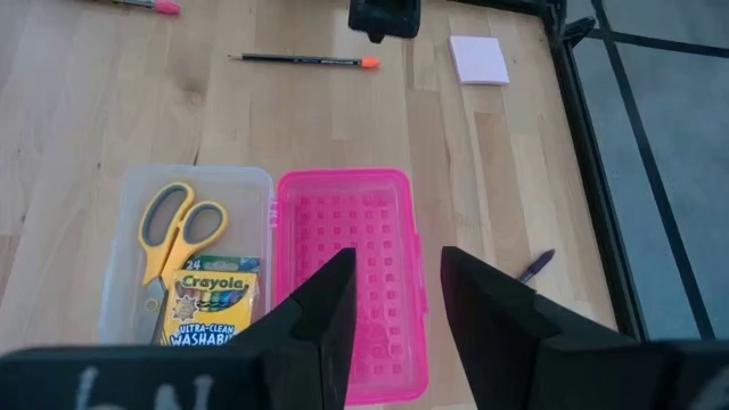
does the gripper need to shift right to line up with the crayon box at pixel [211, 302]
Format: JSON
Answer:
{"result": false}
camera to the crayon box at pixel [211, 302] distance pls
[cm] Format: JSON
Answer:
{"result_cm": 31.4}
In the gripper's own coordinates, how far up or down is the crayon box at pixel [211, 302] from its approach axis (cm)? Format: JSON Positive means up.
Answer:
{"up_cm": -13.3}
